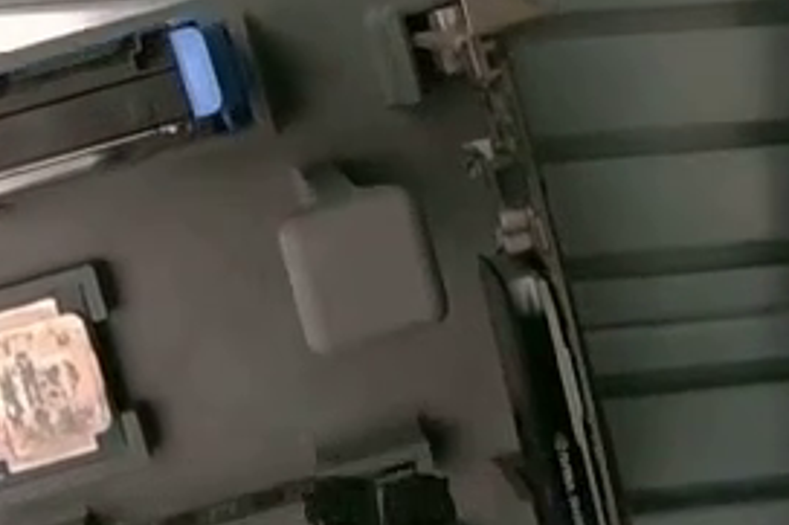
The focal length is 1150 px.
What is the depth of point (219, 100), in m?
0.204
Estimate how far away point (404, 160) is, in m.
0.364
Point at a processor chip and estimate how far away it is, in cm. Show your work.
Location: (30, 375)
Endpoints: (12, 312), (49, 461)
Span in pixels = √((49 - 12)² + (461 - 312)²) = 154 px
Real span ≈ 4.7 cm
Distance from the camera = focal length · real span / span in pixels = 1150 · 4.7 / 154 = 35.1 cm
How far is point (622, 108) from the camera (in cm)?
37.5
